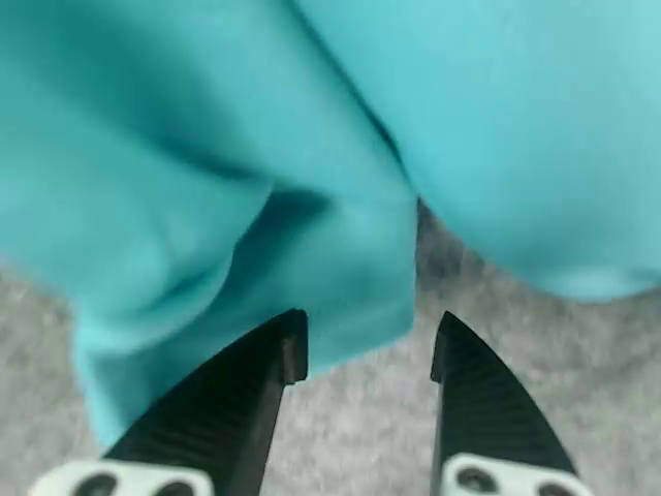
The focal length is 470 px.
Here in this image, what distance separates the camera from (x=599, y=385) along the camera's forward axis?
0.167 m

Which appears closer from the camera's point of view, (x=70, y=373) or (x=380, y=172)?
(x=380, y=172)

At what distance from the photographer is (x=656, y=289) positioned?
0.500ft

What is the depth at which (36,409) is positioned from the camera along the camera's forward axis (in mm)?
170

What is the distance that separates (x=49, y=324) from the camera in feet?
0.521

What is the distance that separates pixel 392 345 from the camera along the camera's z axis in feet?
0.530

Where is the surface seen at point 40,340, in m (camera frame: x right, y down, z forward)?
(-0.097, 0.033, 0.161)

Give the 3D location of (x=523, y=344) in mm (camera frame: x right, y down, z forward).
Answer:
(68, 35, 161)

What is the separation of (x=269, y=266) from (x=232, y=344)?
35 millimetres

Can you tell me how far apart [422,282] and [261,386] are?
70 millimetres

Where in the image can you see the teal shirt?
(259, 207)

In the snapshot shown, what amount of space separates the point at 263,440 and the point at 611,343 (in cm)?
12.6

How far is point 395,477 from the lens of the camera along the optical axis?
0.182 m

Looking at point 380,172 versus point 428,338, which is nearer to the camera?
point 380,172

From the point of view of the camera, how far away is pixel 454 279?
0.498 ft

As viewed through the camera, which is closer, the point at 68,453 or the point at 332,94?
the point at 332,94

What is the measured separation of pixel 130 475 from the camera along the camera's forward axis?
0.236 ft
